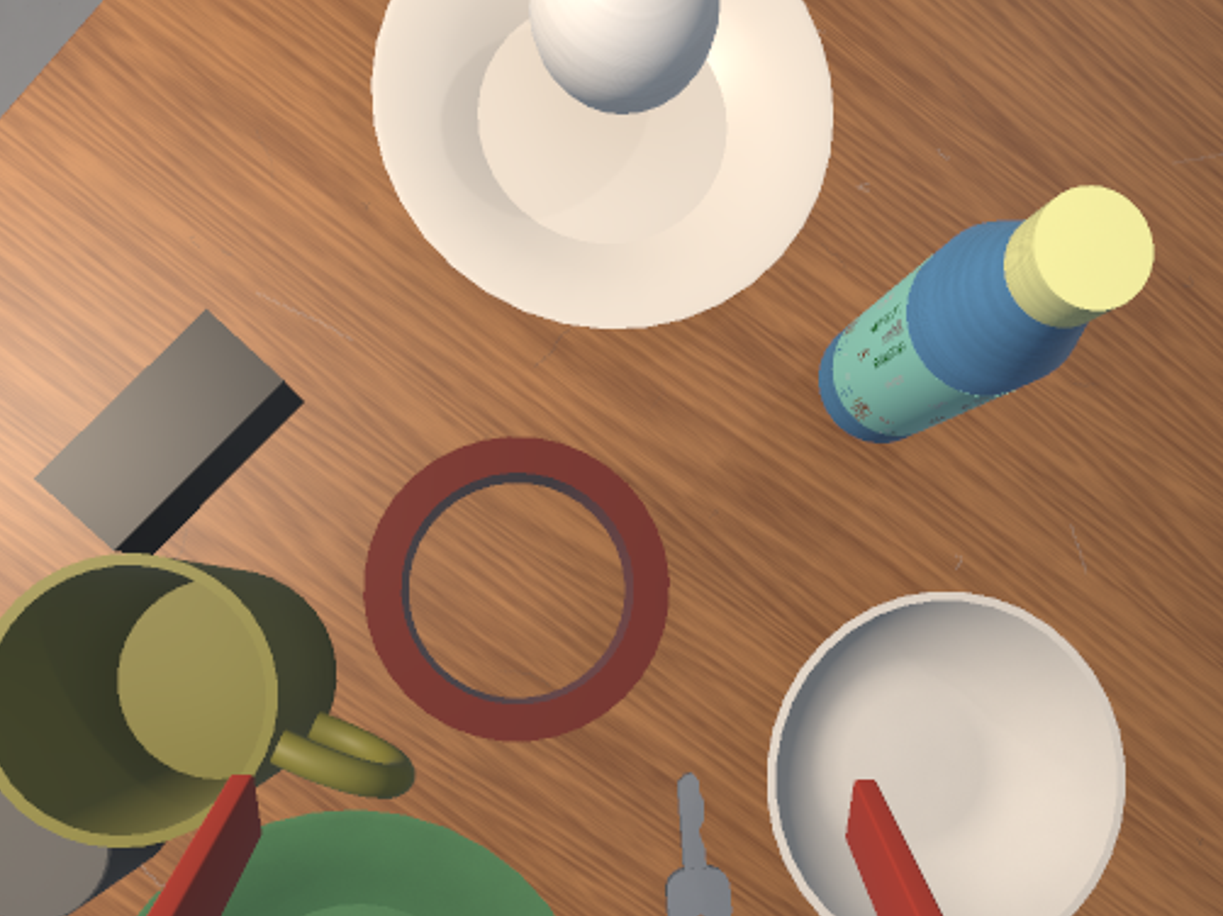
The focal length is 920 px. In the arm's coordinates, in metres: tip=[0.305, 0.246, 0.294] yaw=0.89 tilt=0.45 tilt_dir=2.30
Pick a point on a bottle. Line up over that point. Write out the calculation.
Bottle: at (985, 315)
Where the gripper would land: (524, 687)
Offset right in the image ≈ 0.115 m
Offset up in the image ≈ 0.104 m
Image right, in the arm's axes = (cos(yaw), sin(yaw)) = (cos(0.89), sin(0.89)) = (0.629, 0.777)
Image up, in the arm's axes = (-sin(yaw), cos(yaw)) = (-0.777, 0.629)
Move = offset right · image right + offset up · image up = 0.115 · (0.629, 0.777) + 0.104 · (-0.777, 0.629) = (-0.008, 0.155) m
New position = tip + move = (0.305, 0.246) + (-0.008, 0.155) = (0.297, 0.401) m
Length of the move = √((-0.008)² + 0.155²) = 0.155 m
Lined up already (within 0.02 m)? 0.155 ≥ 0.02, so no
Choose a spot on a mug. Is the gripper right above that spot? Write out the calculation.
Mug: at (162, 697)
Where the gripper would land: (524, 687)
Offset right in the image ≈ -0.121 m
Offset up in the image ≈ -0.003 m
Image right, in the arm's axes = (cos(yaw), sin(yaw)) = (cos(0.89), sin(0.89)) = (0.629, 0.777)
Image up, in the arm's axes = (-sin(yaw), cos(yaw)) = (-0.777, 0.629)
Move = offset right · image right + offset up · image up = -0.121 · (0.629, 0.777) + (-0.003) · (-0.777, 0.629) = (-0.074, -0.096) m
New position = tip + move = (0.305, 0.246) + (-0.074, -0.096) = (0.231, 0.150) m
Length of the move = √((-0.074)² + (-0.096)²) = 0.121 m
Lined up (within 0.02 m)? 0.121 ≥ 0.02, so no
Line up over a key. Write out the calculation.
Key: at (695, 875)
Where the gripper would land: (524, 687)
Offset right in the image ≈ 0.061 m
Offset up in the image ≈ -0.065 m
Image right, in the arm's axes = (cos(yaw), sin(yaw)) = (cos(0.89), sin(0.89)) = (0.629, 0.777)
Image up, in the arm's axes = (-sin(yaw), cos(yaw)) = (-0.777, 0.629)
Move = offset right · image right + offset up · image up = 0.061 · (0.629, 0.777) + (-0.065) · (-0.777, 0.629) = (0.089, 0.007) m
New position = tip + move = (0.305, 0.246) + (0.089, 0.007) = (0.394, 0.253) m
Length of the move = √(0.089² + 0.007²) = 0.089 m
Lined up already (within 0.02 m)? 0.089 ≥ 0.02, so no
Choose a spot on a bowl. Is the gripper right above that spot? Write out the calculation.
Bowl: at (953, 768)
Where the gripper would land: (524, 687)
Offset right in the image ≈ 0.155 m
Offset up in the image ≈ -0.029 m
Image right, in the arm's axes = (cos(yaw), sin(yaw)) = (cos(0.89), sin(0.89)) = (0.629, 0.777)
Image up, in the arm's axes = (-sin(yaw), cos(yaw)) = (-0.777, 0.629)
Move = offset right · image right + offset up · image up = 0.155 · (0.629, 0.777) + (-0.029) · (-0.777, 0.629) = (0.120, 0.102) m
New position = tip + move = (0.305, 0.246) + (0.120, 0.102) = (0.425, 0.348) m
Length of the move = √(0.120² + 0.102²) = 0.157 m
Lined up (within 0.02 m)? 0.157 ≥ 0.02, so no
